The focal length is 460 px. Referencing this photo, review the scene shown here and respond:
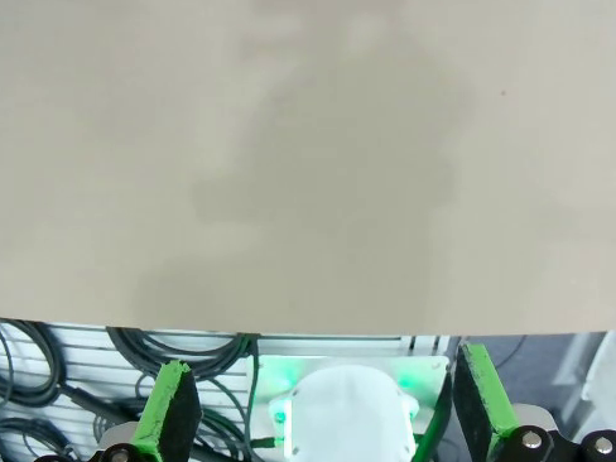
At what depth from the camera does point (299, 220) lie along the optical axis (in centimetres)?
28.5

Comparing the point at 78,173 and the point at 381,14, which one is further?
the point at 78,173

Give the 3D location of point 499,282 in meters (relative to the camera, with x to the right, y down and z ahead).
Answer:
(0.137, 0.035, 0.307)

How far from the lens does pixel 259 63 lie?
0.798 feet

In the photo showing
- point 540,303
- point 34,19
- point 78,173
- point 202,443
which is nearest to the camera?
point 34,19

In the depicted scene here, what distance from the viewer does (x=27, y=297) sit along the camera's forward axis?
0.308 metres

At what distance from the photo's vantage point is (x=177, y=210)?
0.920 feet

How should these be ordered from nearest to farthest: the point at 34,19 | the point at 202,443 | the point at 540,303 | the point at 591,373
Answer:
the point at 34,19, the point at 540,303, the point at 202,443, the point at 591,373

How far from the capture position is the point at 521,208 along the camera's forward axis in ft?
0.929

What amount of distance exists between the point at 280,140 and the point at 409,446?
0.378m

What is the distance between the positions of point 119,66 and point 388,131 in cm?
16.2

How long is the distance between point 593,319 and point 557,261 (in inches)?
3.17

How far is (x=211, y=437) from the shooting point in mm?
573

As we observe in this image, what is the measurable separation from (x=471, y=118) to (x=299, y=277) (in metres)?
0.150

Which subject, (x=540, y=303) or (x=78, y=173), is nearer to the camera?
(x=78, y=173)

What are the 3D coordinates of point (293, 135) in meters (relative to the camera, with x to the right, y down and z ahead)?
(-0.008, -0.055, 0.262)

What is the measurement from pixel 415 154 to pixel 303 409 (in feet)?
1.109

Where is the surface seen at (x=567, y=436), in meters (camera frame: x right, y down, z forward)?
(1.125, 0.873, 1.614)

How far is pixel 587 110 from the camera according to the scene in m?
0.253

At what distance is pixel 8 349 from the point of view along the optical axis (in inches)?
19.72

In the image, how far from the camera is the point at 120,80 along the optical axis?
244 millimetres

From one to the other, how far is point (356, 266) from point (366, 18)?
157 mm

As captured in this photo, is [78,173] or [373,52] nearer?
[373,52]
